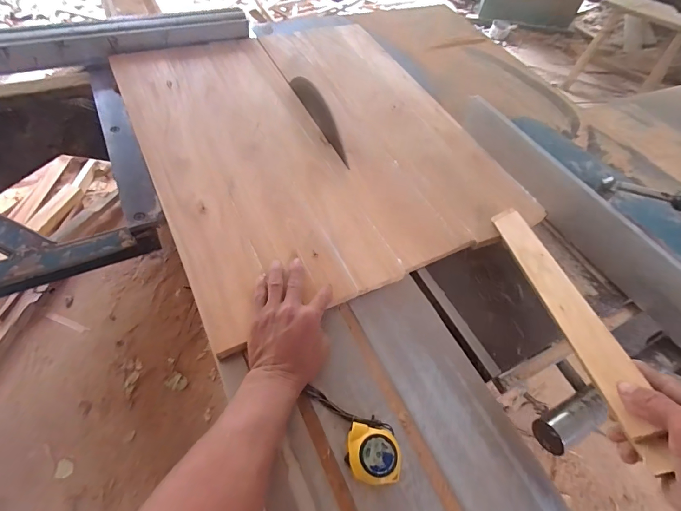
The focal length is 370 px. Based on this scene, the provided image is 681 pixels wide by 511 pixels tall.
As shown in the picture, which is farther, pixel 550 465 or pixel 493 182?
pixel 550 465

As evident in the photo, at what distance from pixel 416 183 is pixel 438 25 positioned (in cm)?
66.3

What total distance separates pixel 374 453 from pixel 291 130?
1.846ft

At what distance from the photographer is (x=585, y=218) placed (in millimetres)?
620

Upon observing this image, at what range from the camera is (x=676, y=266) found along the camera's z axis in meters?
0.529

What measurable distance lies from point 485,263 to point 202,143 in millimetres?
532

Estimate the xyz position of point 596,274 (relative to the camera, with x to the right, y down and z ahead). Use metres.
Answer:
(0.429, 0.032, 0.624)

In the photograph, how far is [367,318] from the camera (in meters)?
0.530

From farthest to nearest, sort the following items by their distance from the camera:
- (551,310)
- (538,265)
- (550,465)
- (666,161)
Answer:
1. (550,465)
2. (666,161)
3. (538,265)
4. (551,310)

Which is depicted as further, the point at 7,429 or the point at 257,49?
the point at 7,429

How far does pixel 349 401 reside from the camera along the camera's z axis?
1.509 feet

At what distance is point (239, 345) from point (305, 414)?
0.379 ft

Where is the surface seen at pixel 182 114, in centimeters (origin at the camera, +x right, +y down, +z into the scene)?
(-29.8, -26.7, 70.3)

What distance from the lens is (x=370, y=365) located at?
490 millimetres

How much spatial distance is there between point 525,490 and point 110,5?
1.496 meters

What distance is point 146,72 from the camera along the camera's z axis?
0.768 m

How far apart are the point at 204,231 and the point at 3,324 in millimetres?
1344

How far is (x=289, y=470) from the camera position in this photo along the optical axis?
1.347 feet

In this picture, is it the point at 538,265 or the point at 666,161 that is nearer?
the point at 538,265

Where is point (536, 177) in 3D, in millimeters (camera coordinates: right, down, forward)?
(355, -142, 675)

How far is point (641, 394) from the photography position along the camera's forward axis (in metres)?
0.339

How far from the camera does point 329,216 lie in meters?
0.606

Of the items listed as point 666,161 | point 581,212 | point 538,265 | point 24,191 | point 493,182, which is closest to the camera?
point 538,265
